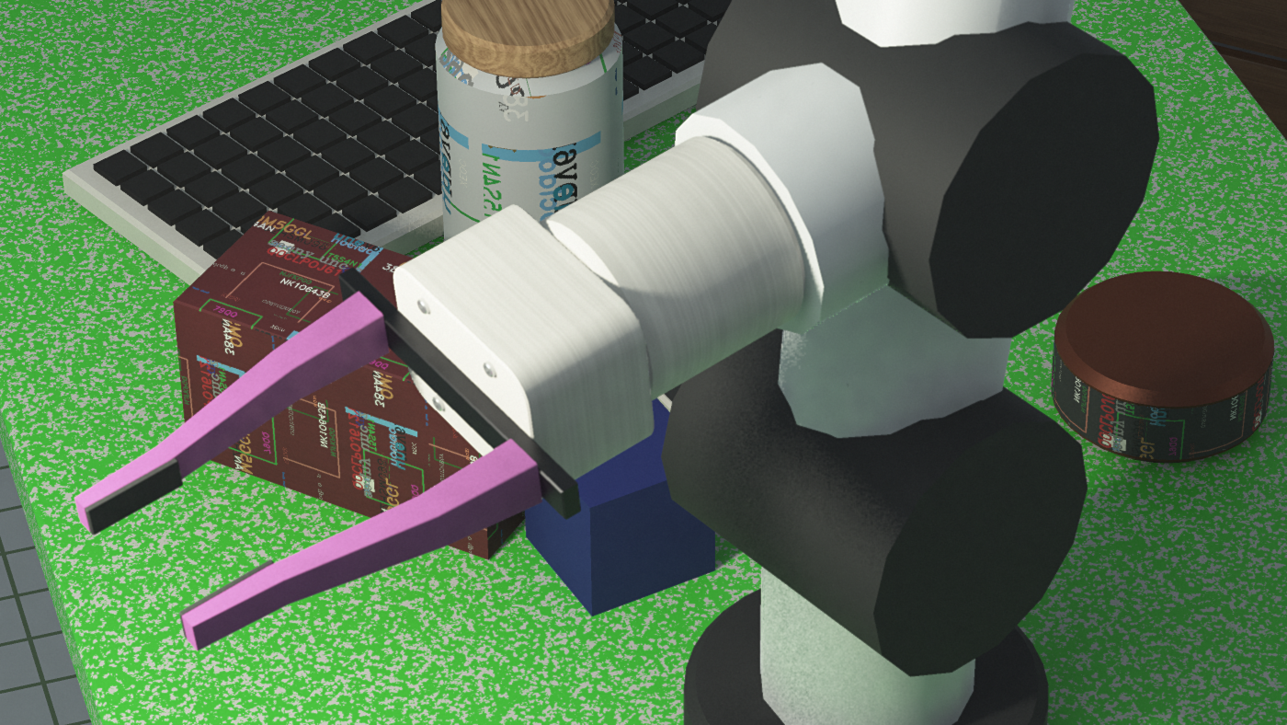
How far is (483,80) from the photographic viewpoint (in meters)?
1.63

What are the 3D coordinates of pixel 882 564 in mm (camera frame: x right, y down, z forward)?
(77, 65, 1353)

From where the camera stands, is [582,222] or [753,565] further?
[753,565]

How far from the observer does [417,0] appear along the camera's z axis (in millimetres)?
1884

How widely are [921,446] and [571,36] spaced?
0.33 metres

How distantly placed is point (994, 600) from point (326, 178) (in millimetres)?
451

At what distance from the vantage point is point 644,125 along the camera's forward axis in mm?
1797

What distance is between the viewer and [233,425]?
4.049 ft

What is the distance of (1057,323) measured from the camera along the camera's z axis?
1.64 m

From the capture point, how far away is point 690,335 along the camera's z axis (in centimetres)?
124.1

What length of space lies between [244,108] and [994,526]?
0.52 metres

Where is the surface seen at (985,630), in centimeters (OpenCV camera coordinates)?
(11.5, 9.0, 141.1)

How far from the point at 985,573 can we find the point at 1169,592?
7.42 inches

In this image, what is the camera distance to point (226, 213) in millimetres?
1728

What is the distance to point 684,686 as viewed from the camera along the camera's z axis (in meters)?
1.48

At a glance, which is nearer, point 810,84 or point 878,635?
point 810,84
